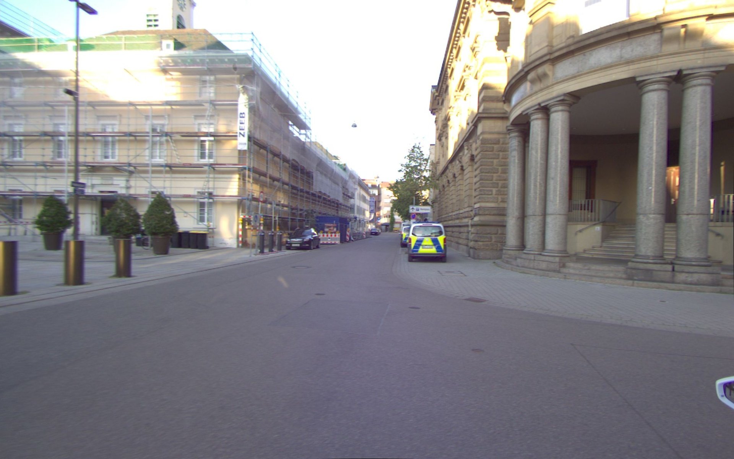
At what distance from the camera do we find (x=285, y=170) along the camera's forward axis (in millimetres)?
36689

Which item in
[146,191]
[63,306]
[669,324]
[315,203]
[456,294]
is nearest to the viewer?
[63,306]

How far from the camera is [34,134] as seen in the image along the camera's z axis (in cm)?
2679

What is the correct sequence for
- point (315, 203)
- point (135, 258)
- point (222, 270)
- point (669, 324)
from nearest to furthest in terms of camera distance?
point (669, 324) < point (222, 270) < point (135, 258) < point (315, 203)

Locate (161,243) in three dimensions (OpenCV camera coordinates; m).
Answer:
(-10.70, 0.57, 19.29)

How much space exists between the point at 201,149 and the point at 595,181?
24495 millimetres

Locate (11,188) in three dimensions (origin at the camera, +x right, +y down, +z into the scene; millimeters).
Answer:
(-26305, -3082, 27654)

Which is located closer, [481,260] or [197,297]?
[197,297]

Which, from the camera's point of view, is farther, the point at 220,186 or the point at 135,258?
the point at 220,186

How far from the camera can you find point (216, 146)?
25687 mm

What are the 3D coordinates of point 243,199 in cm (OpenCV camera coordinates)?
(-907, -228, 2711)

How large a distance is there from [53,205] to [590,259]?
82.8 feet

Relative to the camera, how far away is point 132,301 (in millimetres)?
6867

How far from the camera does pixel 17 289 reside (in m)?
7.53

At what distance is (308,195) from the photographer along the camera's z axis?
1871 inches

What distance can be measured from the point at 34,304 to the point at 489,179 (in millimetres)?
18491

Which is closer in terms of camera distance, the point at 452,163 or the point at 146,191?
the point at 146,191

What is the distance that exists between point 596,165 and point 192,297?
66.3ft

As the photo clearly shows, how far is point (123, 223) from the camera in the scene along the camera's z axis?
19.3 meters

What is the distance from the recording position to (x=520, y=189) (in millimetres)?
17435

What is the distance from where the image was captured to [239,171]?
26207 mm

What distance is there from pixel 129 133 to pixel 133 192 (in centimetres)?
385

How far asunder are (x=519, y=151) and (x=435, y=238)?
17.2 feet
